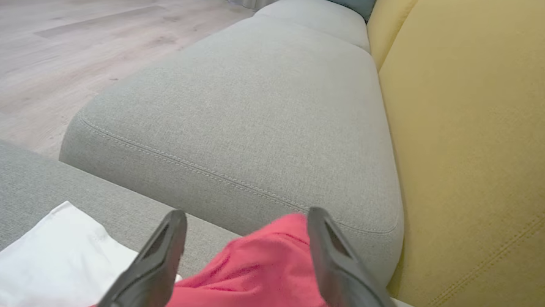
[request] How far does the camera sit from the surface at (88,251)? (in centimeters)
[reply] Approximately 21.5 cm
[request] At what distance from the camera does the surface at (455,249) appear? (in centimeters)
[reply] Approximately 39.0 cm
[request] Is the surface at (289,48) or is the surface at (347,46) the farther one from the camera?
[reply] The surface at (347,46)
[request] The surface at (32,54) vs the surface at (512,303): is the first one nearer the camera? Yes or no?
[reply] No
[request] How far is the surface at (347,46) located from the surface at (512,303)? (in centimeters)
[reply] Approximately 104.3 cm
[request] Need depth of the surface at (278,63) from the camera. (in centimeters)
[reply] Approximately 76.6 cm
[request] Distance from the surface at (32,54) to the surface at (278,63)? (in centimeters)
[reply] Approximately 116.6 cm
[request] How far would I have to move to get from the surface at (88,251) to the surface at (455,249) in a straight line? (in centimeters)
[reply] Approximately 41.8 cm
